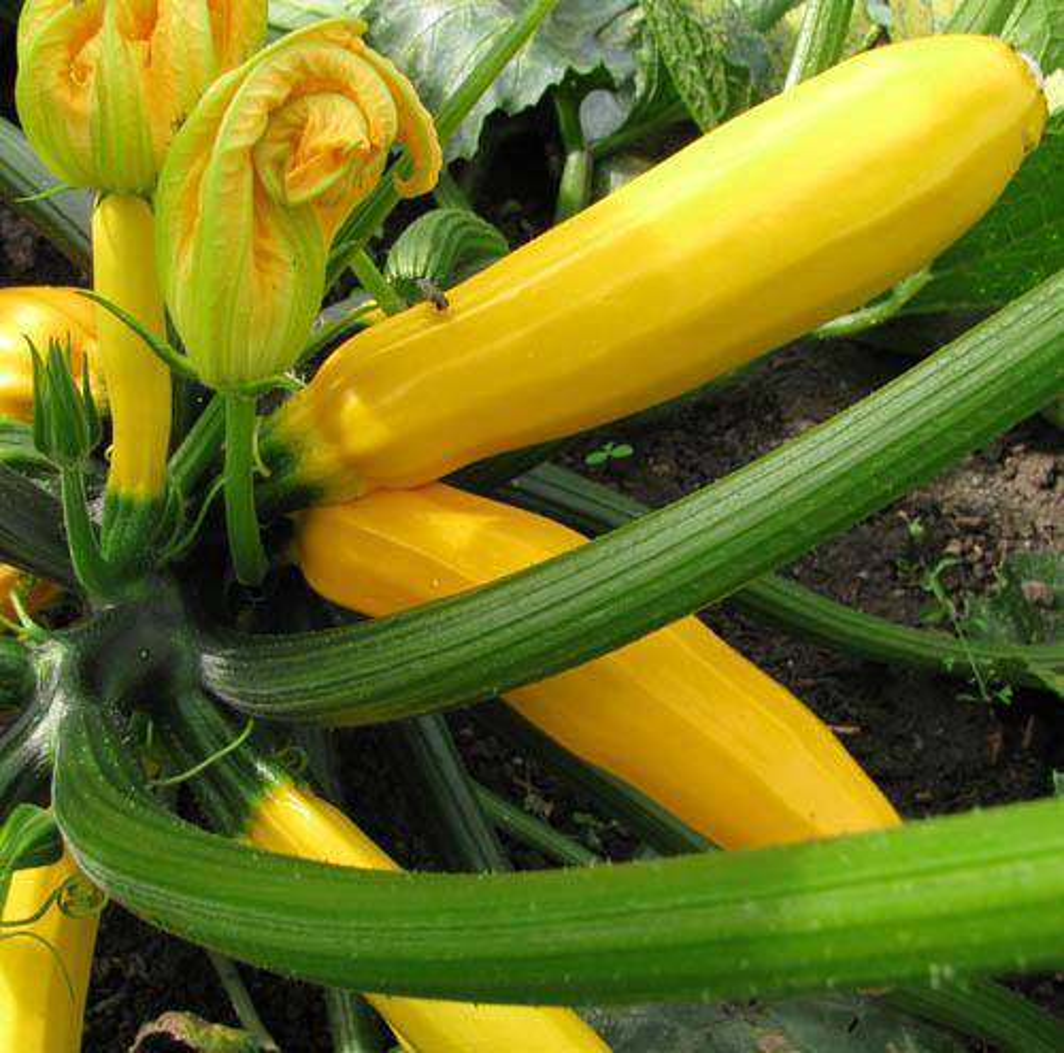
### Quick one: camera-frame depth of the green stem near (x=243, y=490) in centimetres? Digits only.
60.1

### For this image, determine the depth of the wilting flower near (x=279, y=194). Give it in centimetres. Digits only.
53.1

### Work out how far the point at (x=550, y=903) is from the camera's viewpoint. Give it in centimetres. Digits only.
46.0

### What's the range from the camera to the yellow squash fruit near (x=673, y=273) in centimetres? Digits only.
60.5

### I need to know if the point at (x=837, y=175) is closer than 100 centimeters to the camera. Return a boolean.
true

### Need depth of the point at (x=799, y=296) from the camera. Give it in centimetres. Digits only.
61.0

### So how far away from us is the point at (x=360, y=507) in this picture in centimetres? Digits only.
64.1

